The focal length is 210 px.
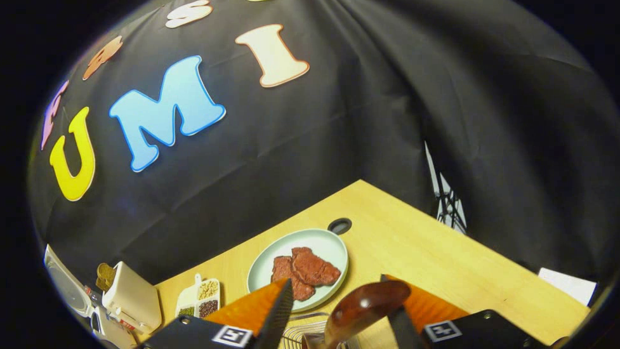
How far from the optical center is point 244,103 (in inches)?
22.15

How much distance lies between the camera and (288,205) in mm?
633

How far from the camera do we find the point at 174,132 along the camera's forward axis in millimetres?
510

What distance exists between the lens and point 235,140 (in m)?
0.571

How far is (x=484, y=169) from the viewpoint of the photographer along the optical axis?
1.394 ft

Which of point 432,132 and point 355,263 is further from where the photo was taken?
point 432,132

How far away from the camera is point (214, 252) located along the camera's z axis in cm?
57.6

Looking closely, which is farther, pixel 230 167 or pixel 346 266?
pixel 230 167

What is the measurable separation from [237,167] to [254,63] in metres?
0.383

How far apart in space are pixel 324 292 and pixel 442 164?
0.614 m

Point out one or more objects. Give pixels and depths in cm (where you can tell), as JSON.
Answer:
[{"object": "table", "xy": [470, 267], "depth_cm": 18.9}, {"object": "wooden spoon", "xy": [349, 321]}]

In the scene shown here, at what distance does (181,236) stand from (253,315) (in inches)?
24.24

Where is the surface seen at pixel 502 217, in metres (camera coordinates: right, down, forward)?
(0.594, 0.132, 0.404)

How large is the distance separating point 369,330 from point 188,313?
0.384 m

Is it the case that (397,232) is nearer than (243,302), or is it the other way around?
(243,302)

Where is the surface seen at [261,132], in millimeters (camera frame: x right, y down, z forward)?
(-145, -142, 587)

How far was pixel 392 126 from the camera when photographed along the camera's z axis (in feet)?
2.013

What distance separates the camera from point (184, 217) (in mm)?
541
